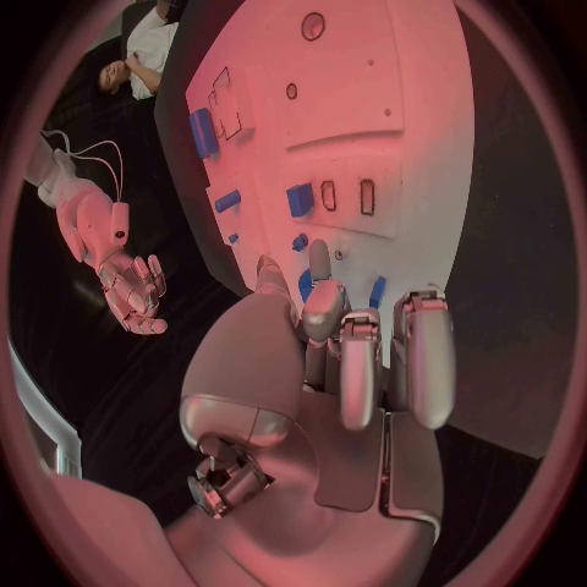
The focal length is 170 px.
How far from the spot at (263, 170) is the spot at (312, 192) (m)?
Answer: 0.076 m
Please compare the spot at (347, 164) and the spot at (159, 355) and say which is nearer to the camera.
Answer: the spot at (347, 164)
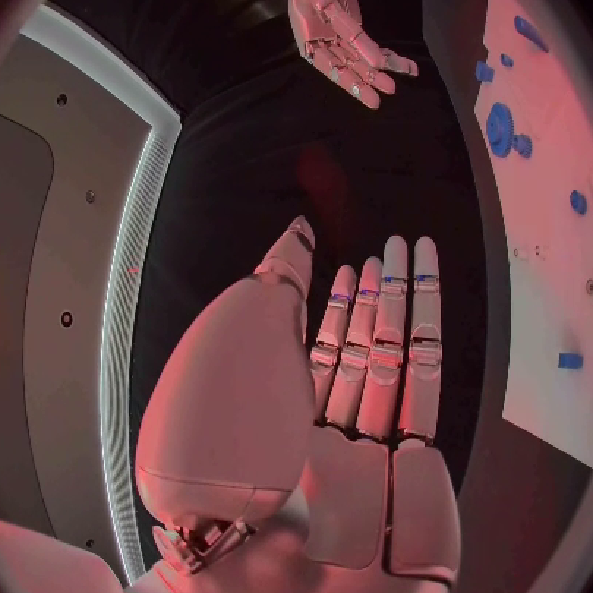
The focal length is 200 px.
How far from the spot at (192, 271) is the spot at (116, 409) (m)?
Answer: 0.967 m
Please compare the spot at (116, 409) and the spot at (322, 123) and say which is nearer to the camera.
Answer: the spot at (322, 123)
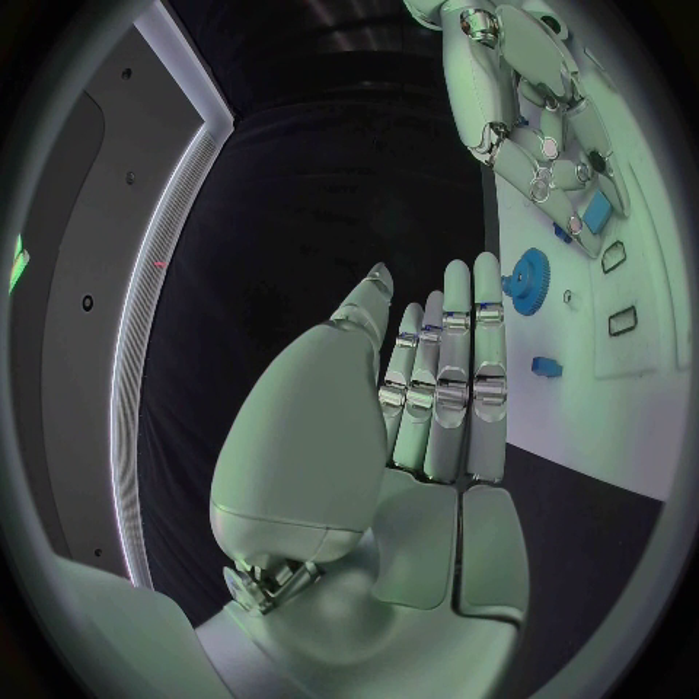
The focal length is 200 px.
How far from the spot at (296, 188) is the spot at (393, 190) (m)?
Answer: 0.455 m
Please compare the spot at (475, 232) and the spot at (296, 188) and say which is nearer to the camera.
Answer: the spot at (475, 232)
